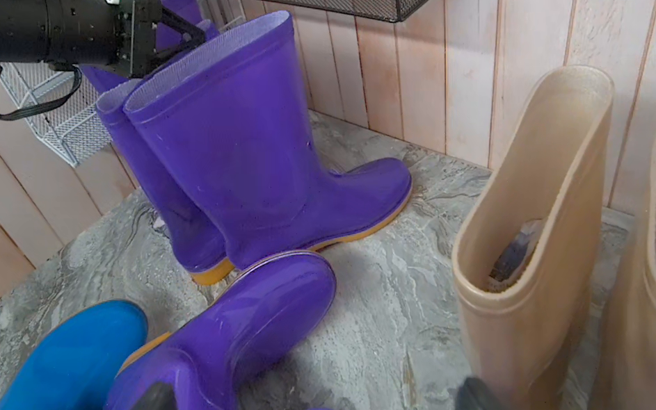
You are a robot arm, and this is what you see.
Between the point at (x=95, y=7) and the point at (x=280, y=373), which is further from where the shot was taken?
point at (x=280, y=373)
What depth would a depth sensor at the camera report for the point at (x=355, y=65) (mm)?
725
Which one is closer up, the point at (x=447, y=327) or the point at (x=394, y=194)?
point at (x=447, y=327)
